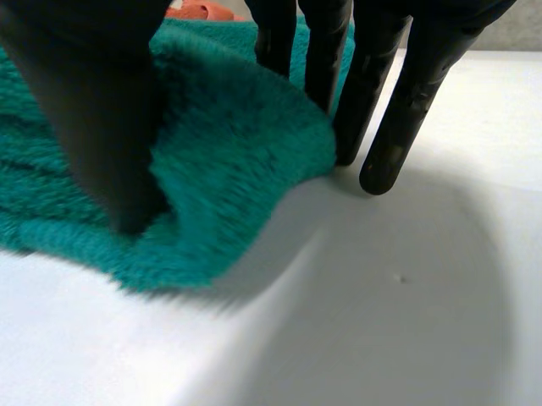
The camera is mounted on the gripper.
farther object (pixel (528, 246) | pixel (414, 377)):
Pixel (528, 246)
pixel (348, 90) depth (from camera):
125 mm
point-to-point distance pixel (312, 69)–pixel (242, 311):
98 mm
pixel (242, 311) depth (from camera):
84 mm
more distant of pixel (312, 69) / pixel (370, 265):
Pixel (312, 69)
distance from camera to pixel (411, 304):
83 mm
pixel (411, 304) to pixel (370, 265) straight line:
16 mm
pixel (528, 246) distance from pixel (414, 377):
64 mm
